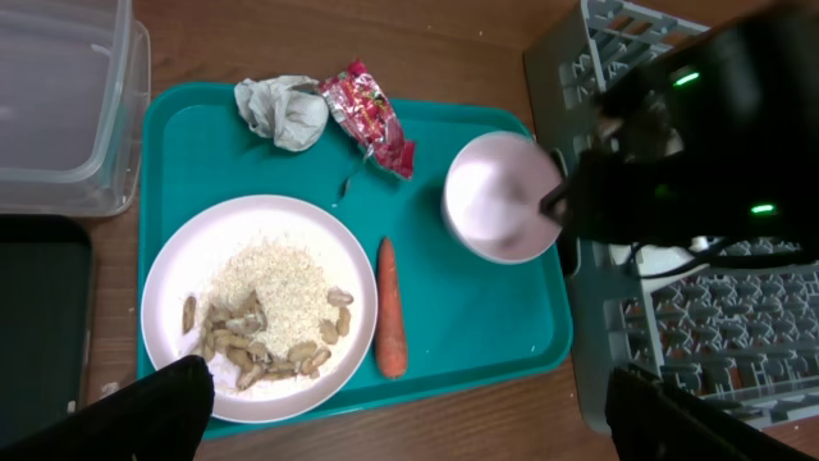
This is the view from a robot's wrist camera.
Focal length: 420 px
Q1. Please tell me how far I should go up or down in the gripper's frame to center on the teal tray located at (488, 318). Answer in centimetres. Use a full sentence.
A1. The up/down offset of the teal tray located at (488, 318) from the tool axis, in the gripper's frame, is 20.4 centimetres down.

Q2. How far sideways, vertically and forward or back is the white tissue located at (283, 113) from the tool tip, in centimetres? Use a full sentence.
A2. The arm brings its fingertips to the white tissue located at (283, 113) by translating the gripper 11.0 centimetres left, 0.6 centimetres up and 29.7 centimetres forward.

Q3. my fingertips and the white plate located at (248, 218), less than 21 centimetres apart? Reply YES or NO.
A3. NO.

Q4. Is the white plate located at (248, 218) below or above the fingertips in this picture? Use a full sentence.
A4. In the picture, the white plate located at (248, 218) is above the fingertips.

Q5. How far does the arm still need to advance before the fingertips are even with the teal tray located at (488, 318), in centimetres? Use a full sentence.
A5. Ignoring sideways offset, the teal tray is ahead of the fingertips along the gripper's pointing direction by 28.5 centimetres.

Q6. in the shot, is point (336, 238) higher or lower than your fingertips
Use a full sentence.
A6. In the shot, point (336, 238) appears higher than the fingertips.

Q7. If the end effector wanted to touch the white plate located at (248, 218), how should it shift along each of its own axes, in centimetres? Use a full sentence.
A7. The TCP reaches the white plate located at (248, 218) after a tool-frame translation of 14.2 centimetres left, 7.8 centimetres down and 26.1 centimetres forward.

